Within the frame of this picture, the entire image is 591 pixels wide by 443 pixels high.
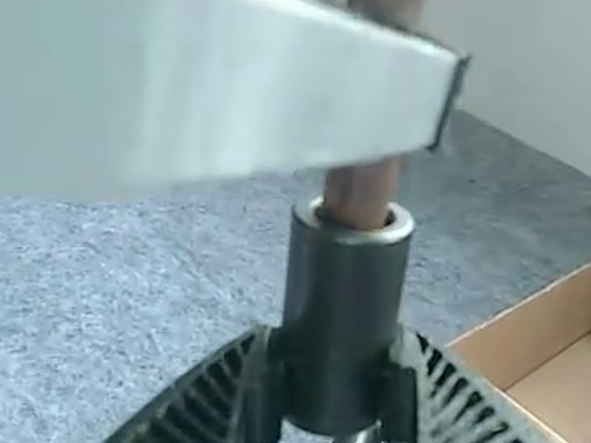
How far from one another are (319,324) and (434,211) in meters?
0.353

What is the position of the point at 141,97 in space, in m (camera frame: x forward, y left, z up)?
(0.063, 0.013, 0.010)

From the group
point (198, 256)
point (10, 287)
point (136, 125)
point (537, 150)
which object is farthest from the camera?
point (537, 150)

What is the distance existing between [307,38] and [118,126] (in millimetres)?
22

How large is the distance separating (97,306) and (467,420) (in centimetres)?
27.1

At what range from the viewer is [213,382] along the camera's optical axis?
10.7 centimetres

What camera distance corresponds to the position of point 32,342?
322 millimetres

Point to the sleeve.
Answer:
(342, 304)

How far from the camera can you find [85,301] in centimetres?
34.8

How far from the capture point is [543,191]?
49.2 cm

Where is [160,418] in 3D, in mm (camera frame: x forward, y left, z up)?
(99, 17, -25)

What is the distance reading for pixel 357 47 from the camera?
82 millimetres

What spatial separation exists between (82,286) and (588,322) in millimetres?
239

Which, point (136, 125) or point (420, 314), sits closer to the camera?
point (136, 125)

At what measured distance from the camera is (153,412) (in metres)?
0.099

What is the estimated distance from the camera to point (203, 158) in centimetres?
7.0

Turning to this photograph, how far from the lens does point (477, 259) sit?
0.410 metres

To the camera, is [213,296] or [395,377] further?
[213,296]
